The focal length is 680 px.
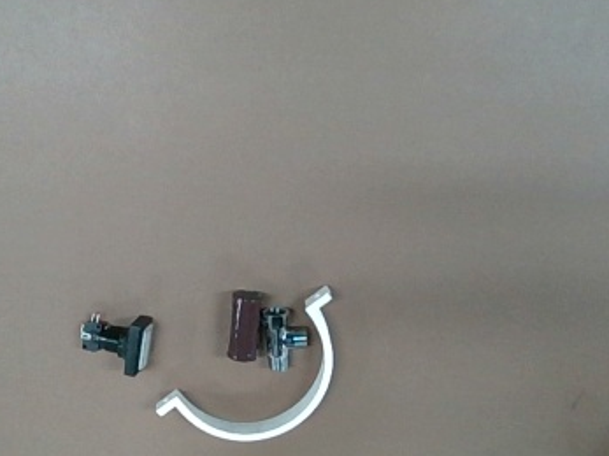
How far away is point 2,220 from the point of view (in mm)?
597

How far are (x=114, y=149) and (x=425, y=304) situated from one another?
31.7 centimetres

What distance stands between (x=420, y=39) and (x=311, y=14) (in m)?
0.095

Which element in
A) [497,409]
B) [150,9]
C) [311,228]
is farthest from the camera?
[497,409]

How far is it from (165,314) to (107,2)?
0.281 meters

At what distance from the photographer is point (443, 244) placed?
63.8 centimetres

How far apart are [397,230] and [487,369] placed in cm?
16.3

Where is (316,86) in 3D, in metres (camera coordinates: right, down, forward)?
(0.009, -0.121, 0.600)

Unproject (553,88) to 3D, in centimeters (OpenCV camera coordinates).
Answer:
(21.1, -11.9, 62.0)

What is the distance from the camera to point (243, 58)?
590mm

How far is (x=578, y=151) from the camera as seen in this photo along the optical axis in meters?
0.633

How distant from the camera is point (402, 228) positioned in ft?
2.071

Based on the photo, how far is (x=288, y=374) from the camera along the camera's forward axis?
64.9 cm

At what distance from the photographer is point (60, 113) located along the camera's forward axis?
0.584 meters

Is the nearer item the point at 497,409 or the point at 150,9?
the point at 150,9

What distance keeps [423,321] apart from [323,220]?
0.136m

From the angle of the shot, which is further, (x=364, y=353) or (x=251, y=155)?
(x=364, y=353)

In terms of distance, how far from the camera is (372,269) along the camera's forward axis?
0.636 m

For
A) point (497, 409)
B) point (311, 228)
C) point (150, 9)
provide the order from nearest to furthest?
1. point (150, 9)
2. point (311, 228)
3. point (497, 409)

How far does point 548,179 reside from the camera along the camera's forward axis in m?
0.635

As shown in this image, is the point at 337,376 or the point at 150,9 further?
the point at 337,376

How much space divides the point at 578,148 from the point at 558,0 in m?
0.126

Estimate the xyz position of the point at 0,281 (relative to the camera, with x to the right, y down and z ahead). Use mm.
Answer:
(-284, 50, 607)
